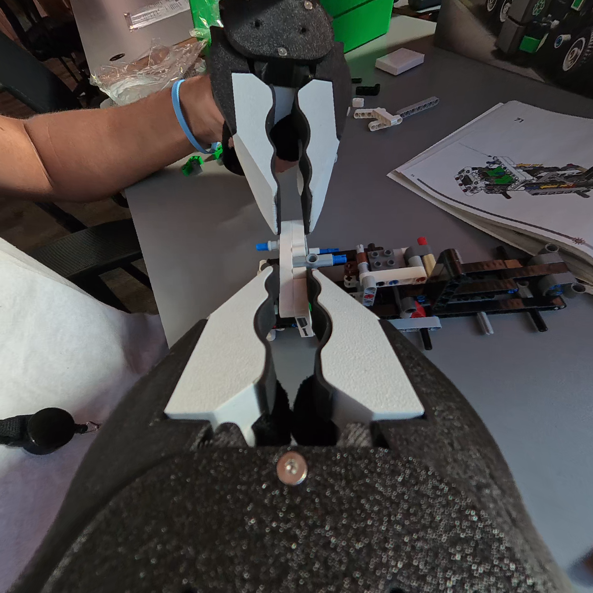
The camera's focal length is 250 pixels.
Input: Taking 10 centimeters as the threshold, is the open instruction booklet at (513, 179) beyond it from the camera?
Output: yes
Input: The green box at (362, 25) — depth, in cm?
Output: 40.7 centimeters
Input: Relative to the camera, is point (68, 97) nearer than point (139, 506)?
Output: no
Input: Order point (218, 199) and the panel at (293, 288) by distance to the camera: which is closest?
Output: the panel at (293, 288)
